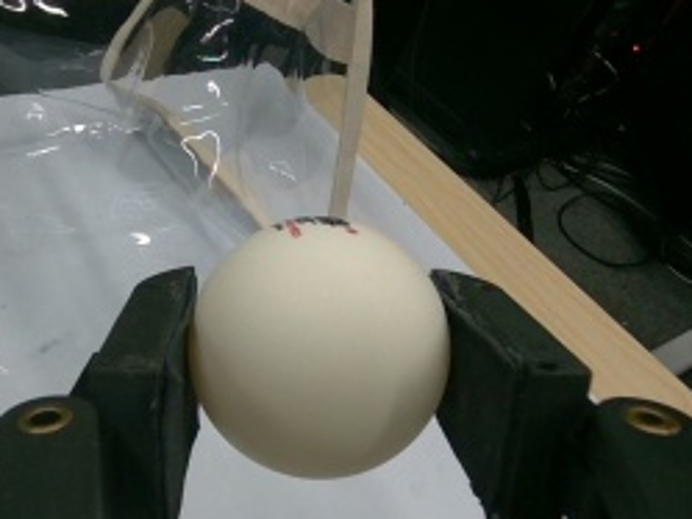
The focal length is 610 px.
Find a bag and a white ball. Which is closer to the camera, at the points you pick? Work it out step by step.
Bag: at (29, 126), depth ≈ 42.5 cm
White ball: at (318, 331), depth ≈ 7.9 cm
Compare the depths: 7.9 < 42.5
Closer to the camera: white ball
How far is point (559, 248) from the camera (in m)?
1.451
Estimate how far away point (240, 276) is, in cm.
8.6
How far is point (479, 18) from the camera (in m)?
1.366
